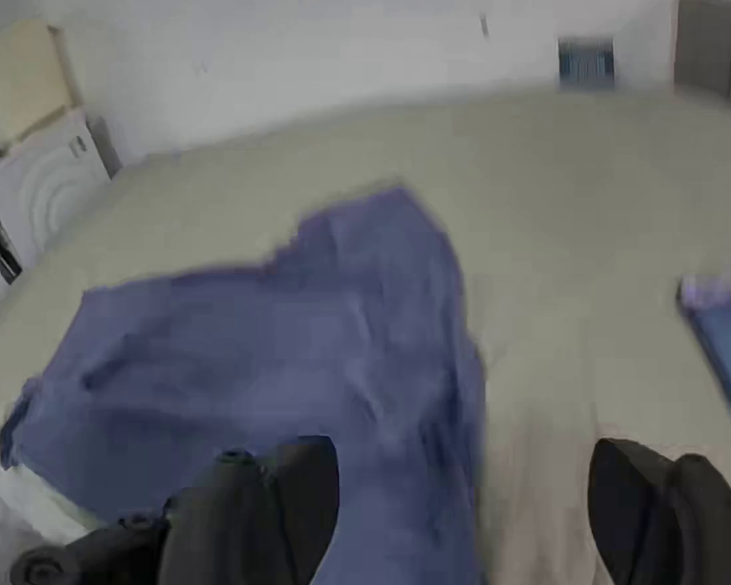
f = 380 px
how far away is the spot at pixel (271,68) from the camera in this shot 1.110 m
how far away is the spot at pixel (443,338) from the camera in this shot 0.343 m
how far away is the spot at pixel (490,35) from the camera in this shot 0.899 m
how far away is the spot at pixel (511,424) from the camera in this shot 0.271 m
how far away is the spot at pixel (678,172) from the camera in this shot 0.442 m
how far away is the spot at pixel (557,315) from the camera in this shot 0.332 m
